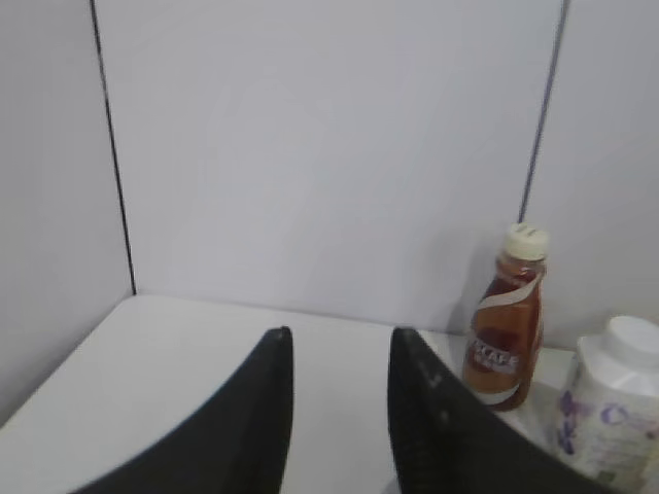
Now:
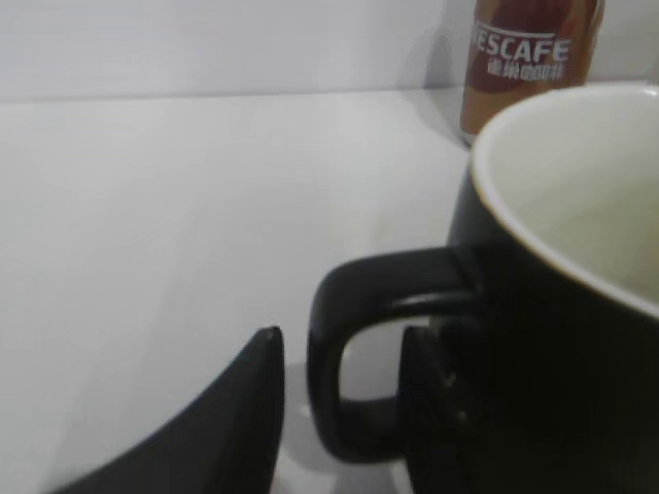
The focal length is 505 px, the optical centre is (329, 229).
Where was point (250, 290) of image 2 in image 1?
[328, 472]
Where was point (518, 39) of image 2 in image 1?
[490, 350]
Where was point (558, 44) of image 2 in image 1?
[511, 358]
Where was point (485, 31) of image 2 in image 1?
[474, 339]
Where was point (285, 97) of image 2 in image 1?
[357, 325]
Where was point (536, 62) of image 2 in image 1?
[500, 363]
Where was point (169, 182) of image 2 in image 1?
hidden
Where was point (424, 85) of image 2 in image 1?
[446, 331]
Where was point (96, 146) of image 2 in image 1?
[245, 347]
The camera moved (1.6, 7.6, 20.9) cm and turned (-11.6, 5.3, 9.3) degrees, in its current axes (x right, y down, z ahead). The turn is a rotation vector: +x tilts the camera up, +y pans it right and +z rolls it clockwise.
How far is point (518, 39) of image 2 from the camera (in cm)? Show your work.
In image 1: (490, 350)
Lens distortion: small
Corrected for the turn = (490, 350) rotated by (11.6, -5.3, -9.3) degrees = (445, 222)
Parallax in y = 222 - 39 = 183 px
Pixels from centre = 222 - 229 = -7 px
Depth = (focal length * move down - pixels from centre * move ahead) / parallax = (505 * 7.6 - (-7) * 20.9) / 183 = (3838 - (-146.3)) / 183 = 3984.3 / 183 = 21.8 cm
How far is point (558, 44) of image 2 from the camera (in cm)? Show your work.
In image 1: (511, 358)
Lens distortion: small
Corrected for the turn = (511, 358) rotated by (11.6, -5.3, -9.3) degrees = (465, 226)
Parallax in y = 226 - 44 = 182 px
Pixels from centre = 226 - 229 = -3 px
Depth = (focal length * move down - pixels from centre * move ahead) / parallax = (505 * 7.6 - (-3) * 20.9) / 182 = (3838 - (-62.7)) / 182 = 3900.7 / 182 = 21.4 cm
